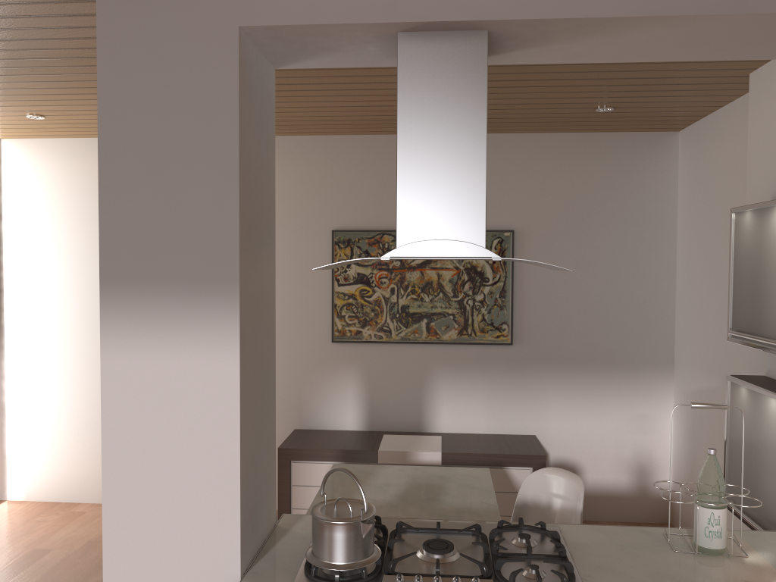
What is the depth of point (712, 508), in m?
2.02
